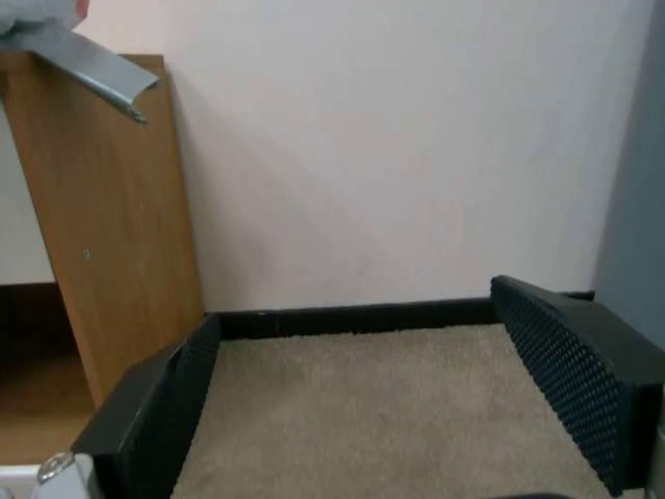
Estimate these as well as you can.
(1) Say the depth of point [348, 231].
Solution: 26.5 inches.
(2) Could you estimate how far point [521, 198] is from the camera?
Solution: 25.8 inches.
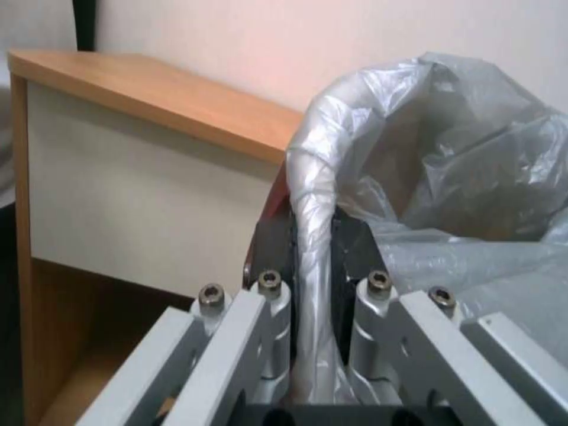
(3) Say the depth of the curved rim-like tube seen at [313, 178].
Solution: 4.2 inches.
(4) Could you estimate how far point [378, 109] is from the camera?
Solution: 4.6 inches.
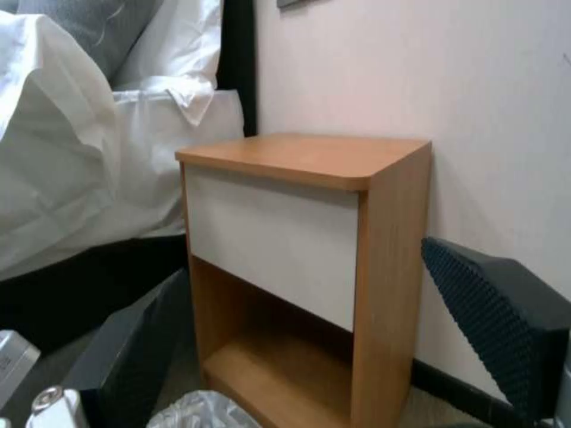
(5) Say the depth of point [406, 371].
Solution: 25.0 inches.
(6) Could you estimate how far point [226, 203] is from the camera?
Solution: 19.2 inches.
